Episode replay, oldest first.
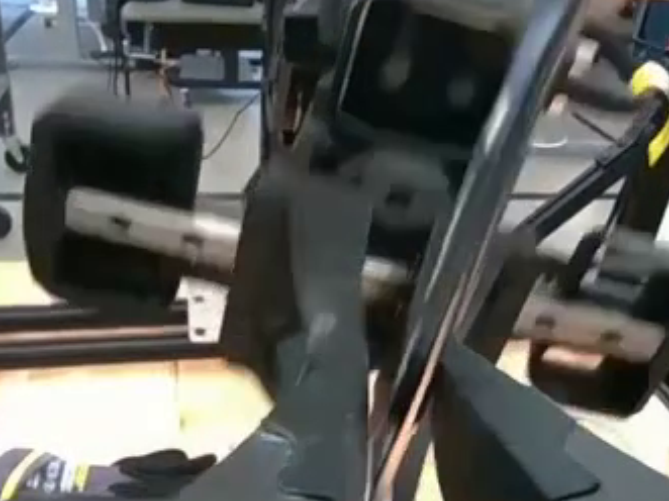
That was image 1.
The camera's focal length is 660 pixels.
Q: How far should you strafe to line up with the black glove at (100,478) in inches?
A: left: 7.1 in
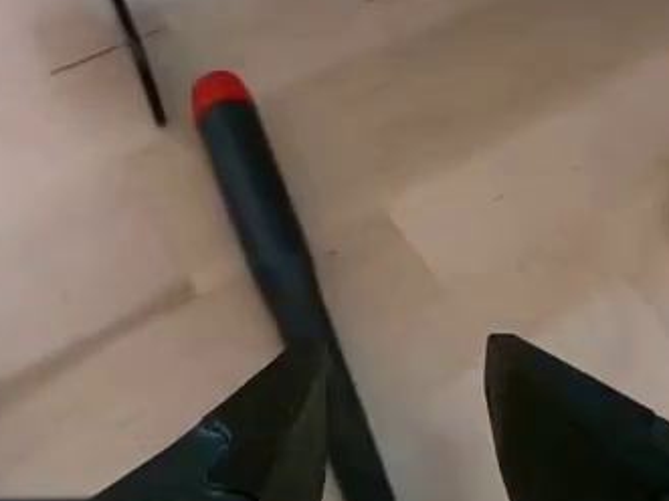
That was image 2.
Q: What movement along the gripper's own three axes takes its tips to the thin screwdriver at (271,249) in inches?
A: left: 1.0 in, up: 0.5 in, forward: 1.1 in
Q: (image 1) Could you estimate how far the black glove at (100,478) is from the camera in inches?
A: about 17.7 in
